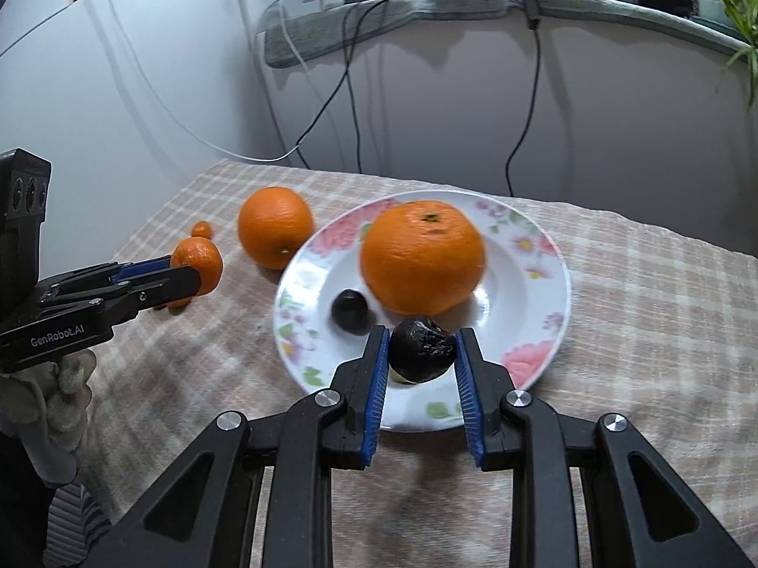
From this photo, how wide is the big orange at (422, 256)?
69 millimetres
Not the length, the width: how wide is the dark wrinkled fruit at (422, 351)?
24 millimetres
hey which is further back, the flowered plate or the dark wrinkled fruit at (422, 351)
the flowered plate
